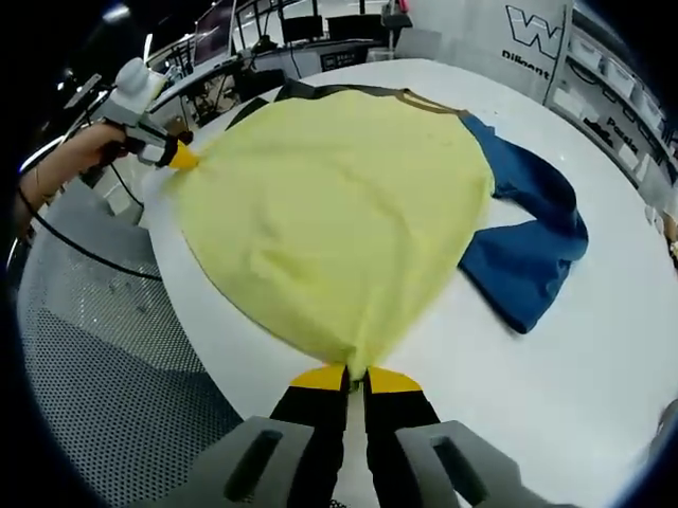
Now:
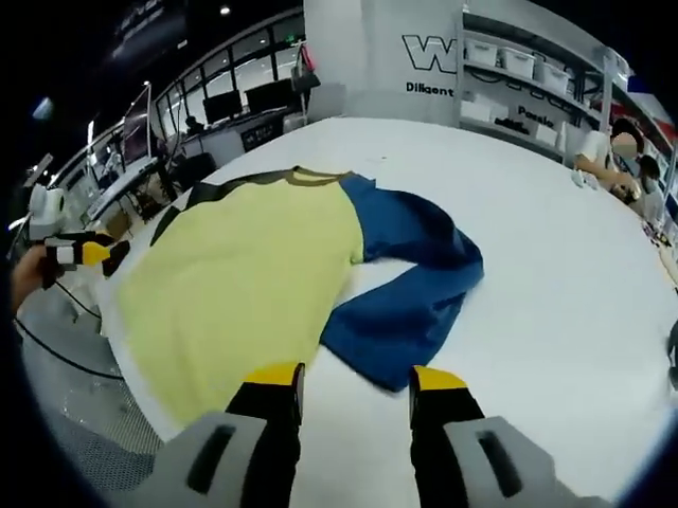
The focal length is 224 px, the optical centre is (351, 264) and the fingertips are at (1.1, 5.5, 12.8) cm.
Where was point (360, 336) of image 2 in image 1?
[495, 268]
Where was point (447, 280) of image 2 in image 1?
[562, 245]
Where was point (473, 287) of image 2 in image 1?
[577, 260]
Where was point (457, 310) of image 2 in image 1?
[565, 276]
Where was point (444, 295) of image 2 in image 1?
[563, 256]
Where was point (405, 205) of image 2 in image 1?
[525, 161]
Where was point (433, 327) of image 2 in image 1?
[553, 281]
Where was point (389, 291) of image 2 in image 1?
[523, 233]
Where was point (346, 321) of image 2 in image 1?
[484, 248]
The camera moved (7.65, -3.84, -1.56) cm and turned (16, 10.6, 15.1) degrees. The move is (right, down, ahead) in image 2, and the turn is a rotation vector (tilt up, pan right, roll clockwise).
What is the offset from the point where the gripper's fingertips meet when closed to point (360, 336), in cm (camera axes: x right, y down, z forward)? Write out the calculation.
Match in image 1: (495, 268)
Lens distortion: too large to triangulate
Estimated depth ≈ 17.4 cm
Right of the camera ≈ 0.8 cm
Down from the camera ≈ 5.9 cm
From the fingertips = (right, down, depth) − fingertips = (0.8, 5.9, 17.4) − (1.1, 5.5, 12.8) = (-0.3, 0.4, 4.6) cm
Between the fingers? no
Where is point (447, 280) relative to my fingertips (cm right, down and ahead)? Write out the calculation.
Match in image 1: (562, 245)
Lens distortion: too large to triangulate
Estimated depth ≈ 19.3 cm
Right of the camera ≈ 8.9 cm
Down from the camera ≈ 1.5 cm
From the fingertips = (right, down, depth) − fingertips = (8.9, 1.5, 19.3) − (1.1, 5.5, 12.8) = (7.8, -4.0, 6.5) cm
Between the fingers? no
